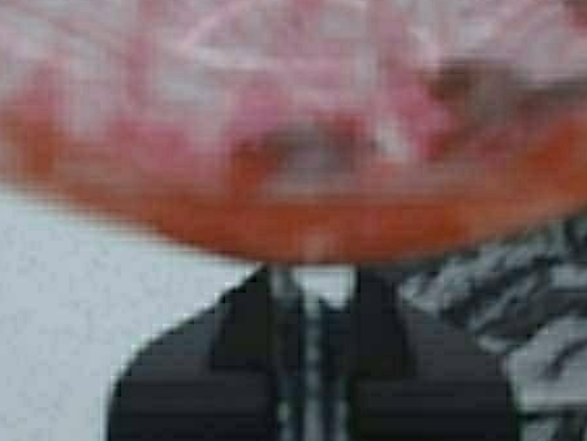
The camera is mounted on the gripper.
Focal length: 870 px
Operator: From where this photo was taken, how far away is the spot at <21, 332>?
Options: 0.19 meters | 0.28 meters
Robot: 0.28 meters
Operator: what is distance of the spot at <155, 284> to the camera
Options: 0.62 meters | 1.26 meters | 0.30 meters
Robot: 0.30 meters
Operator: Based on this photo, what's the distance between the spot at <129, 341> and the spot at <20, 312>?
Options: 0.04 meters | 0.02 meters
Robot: 0.04 meters
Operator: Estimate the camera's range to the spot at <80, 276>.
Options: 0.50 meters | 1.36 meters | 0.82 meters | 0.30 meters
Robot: 0.30 meters
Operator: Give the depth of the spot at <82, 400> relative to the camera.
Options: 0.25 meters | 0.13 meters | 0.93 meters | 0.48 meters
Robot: 0.25 meters
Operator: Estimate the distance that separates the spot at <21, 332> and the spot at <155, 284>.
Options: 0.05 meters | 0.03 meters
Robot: 0.05 meters
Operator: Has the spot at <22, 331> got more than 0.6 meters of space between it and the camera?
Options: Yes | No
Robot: No
